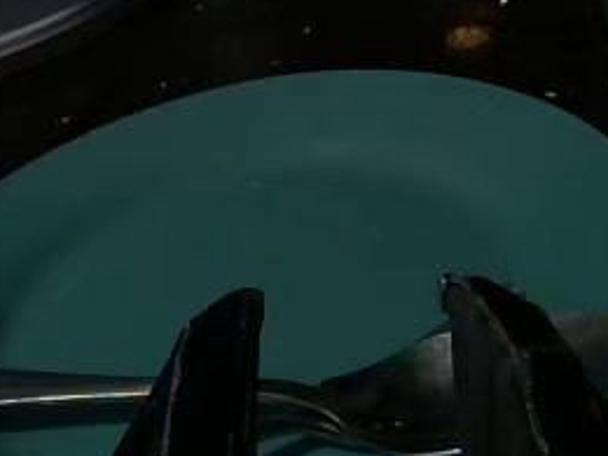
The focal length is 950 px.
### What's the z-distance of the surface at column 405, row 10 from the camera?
approximately 42.5 cm

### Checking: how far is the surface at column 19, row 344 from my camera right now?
approximately 26.7 cm

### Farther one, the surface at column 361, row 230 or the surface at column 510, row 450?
the surface at column 361, row 230

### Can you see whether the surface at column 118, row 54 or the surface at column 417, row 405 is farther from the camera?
the surface at column 118, row 54

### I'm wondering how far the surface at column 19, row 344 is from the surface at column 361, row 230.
approximately 10.4 cm

